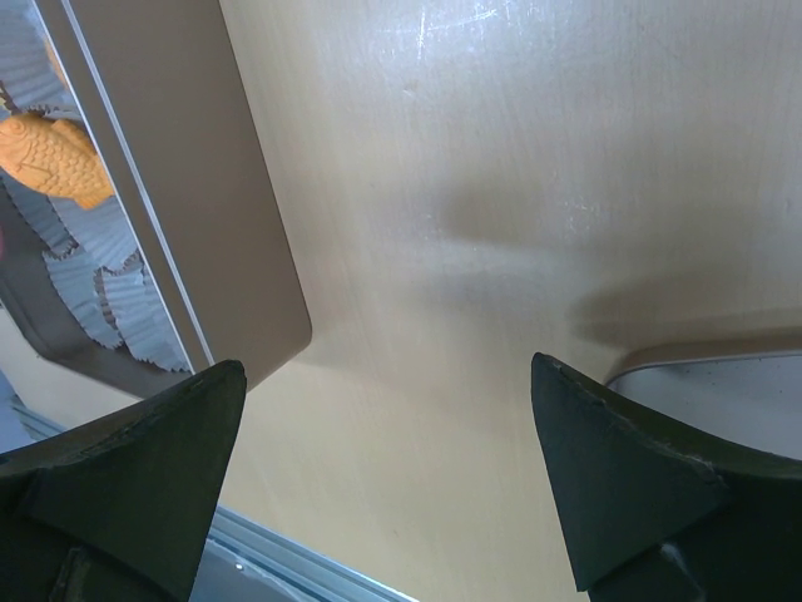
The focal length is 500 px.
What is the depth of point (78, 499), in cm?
7.3
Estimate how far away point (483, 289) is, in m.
0.17
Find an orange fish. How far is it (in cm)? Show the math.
Location: (48, 156)
Endpoints: (44, 192), (70, 122)
Apparent span = sqrt((70 - 44)^2 + (192 - 122)^2) = 75 px
Real span ≈ 3.5 cm
Distance from the camera = focal length * real span / apparent span = 500 * 3.5 / 75 = 23.3 cm
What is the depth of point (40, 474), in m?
0.07
